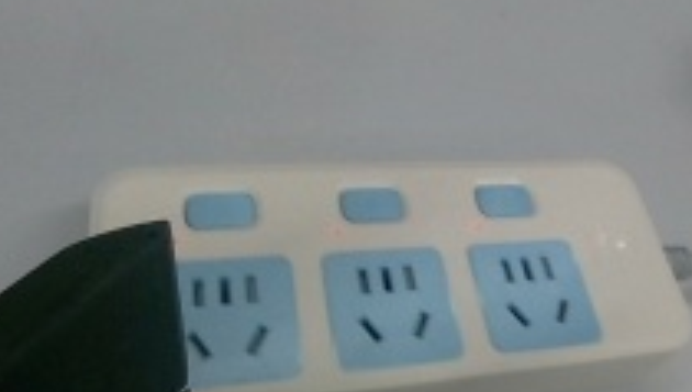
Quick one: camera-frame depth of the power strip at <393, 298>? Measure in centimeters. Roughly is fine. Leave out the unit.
19
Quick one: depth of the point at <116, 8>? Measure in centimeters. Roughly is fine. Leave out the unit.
28
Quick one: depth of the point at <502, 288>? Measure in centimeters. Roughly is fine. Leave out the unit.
20
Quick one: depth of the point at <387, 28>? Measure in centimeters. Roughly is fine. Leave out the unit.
30
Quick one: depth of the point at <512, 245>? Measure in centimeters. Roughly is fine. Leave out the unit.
21
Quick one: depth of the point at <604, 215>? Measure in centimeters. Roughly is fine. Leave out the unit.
22
